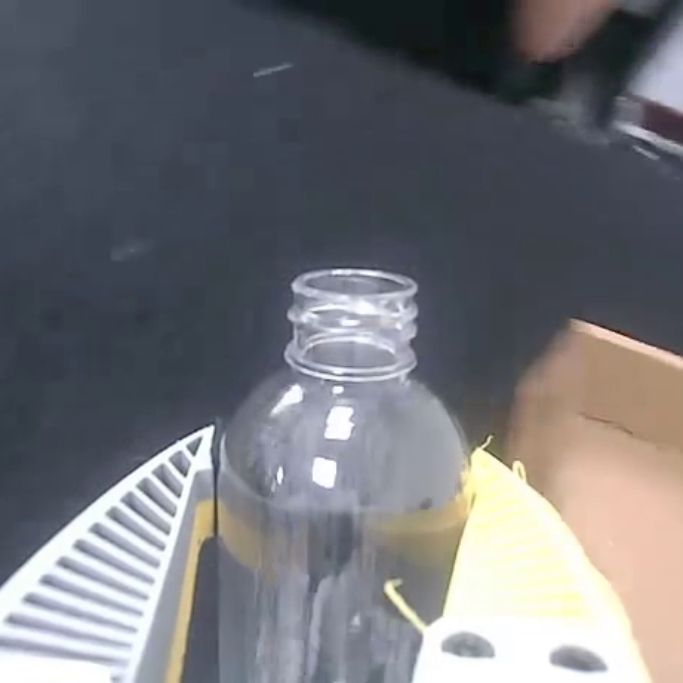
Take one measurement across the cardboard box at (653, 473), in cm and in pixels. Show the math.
True span ~ 13.1 cm
Edge pixels: (653, 348), (653, 682)
Apparent span = 682 - 348 = 334 px
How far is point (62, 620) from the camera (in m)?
0.09
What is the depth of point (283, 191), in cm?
36.7
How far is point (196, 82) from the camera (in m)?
0.41
